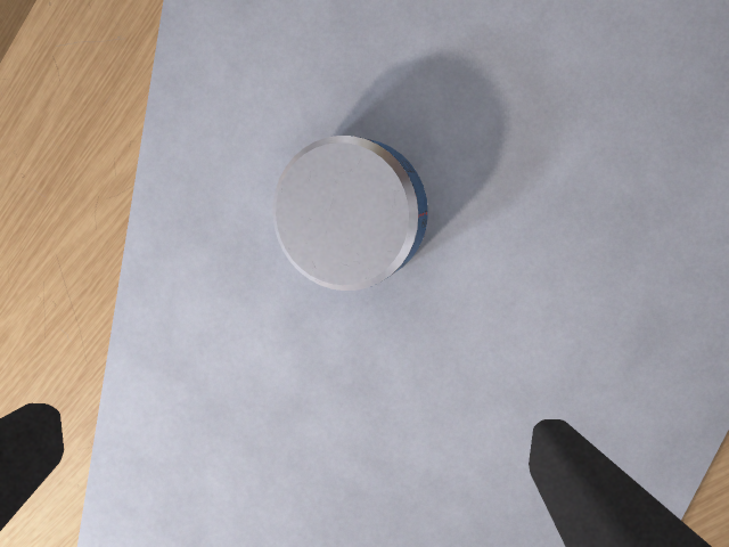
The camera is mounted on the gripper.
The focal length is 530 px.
Operator: Estimate the distance between the camera and the can at 350,212.
Robot: 28.4 cm
Operator: At what distance from the camera does the point at 386,457 appear?
Robot: 34.2 cm
Operator: Compute the depth of the point at 355,168 in camera coordinates.
Robot: 27.8 cm
Operator: What distance separates the point at 286,499 from the camera?
Robot: 37.2 cm
